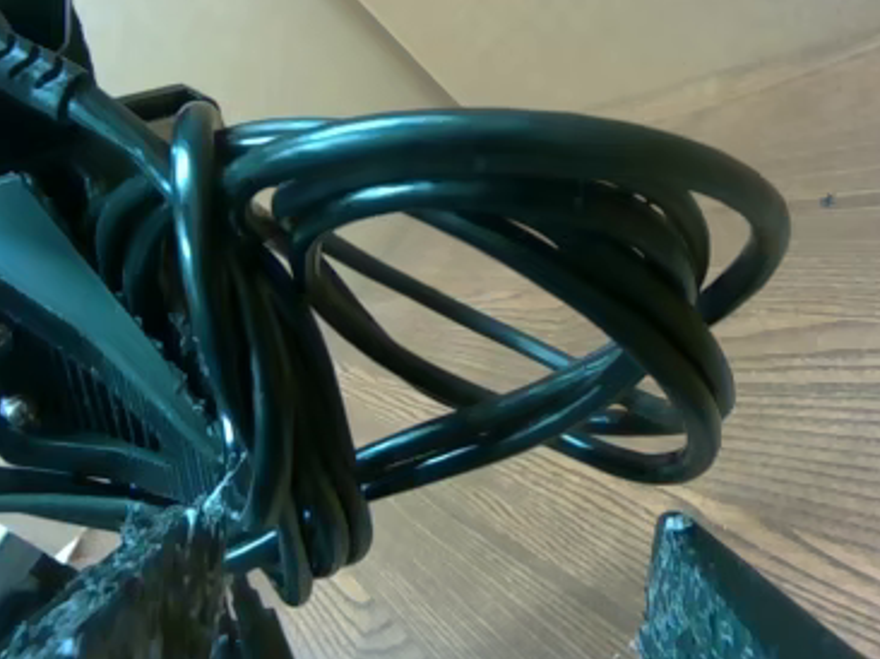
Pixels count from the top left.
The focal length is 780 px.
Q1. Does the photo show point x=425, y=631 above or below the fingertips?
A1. Below

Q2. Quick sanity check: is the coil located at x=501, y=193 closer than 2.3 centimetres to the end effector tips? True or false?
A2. False

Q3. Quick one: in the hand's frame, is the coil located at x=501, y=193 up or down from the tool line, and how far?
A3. 4.2 centimetres up

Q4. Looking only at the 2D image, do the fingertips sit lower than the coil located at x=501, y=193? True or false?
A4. True

